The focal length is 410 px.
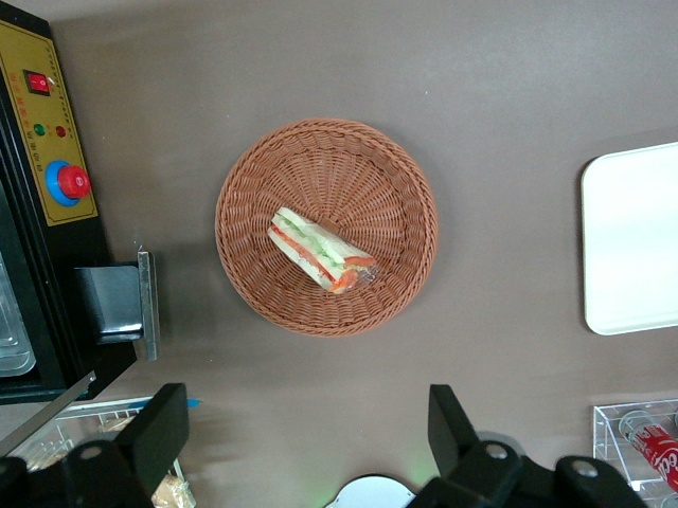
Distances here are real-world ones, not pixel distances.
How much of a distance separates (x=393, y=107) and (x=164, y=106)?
0.309m

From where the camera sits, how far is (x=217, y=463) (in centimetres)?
71.7

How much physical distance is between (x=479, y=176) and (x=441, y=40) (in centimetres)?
18.0

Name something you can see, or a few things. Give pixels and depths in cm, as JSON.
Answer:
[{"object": "sandwich", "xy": [320, 253], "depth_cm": 49.7}, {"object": "tray", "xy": [636, 238], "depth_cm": 56.8}, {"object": "basket", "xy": [255, 212], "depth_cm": 57.7}]

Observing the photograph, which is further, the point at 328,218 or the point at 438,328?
the point at 438,328

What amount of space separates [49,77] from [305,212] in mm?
363

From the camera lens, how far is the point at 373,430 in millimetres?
682

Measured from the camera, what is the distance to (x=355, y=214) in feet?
1.858

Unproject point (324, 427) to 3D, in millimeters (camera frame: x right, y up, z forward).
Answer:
(-29, -280, 686)

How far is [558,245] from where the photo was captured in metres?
0.580

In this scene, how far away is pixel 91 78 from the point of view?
549 mm

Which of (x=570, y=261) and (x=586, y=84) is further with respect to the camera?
(x=570, y=261)

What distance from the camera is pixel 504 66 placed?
0.520 m

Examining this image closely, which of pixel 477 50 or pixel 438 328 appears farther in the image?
pixel 438 328

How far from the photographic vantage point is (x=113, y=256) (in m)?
0.617

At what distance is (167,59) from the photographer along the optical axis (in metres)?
0.538

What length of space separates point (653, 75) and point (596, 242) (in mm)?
219

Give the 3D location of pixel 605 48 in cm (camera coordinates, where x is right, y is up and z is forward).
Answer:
(32.8, 26.3, 50.9)
